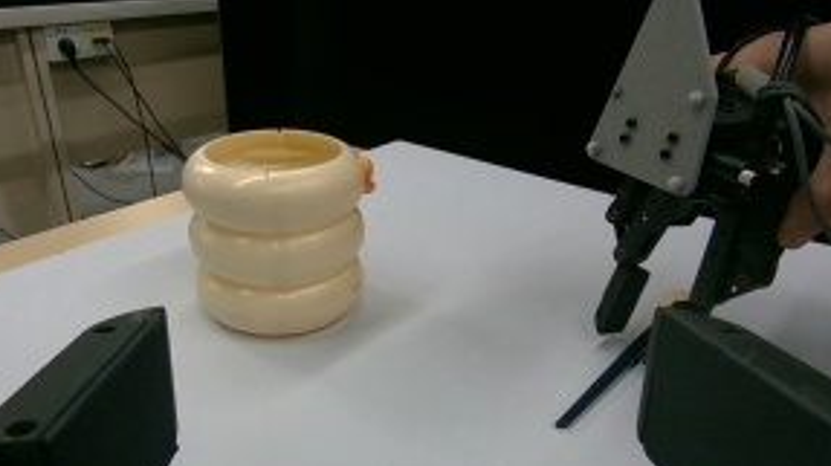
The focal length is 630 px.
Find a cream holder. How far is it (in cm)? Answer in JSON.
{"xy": [276, 186], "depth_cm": 32.0}
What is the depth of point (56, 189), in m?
1.64
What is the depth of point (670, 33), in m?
0.25
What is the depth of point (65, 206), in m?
1.67
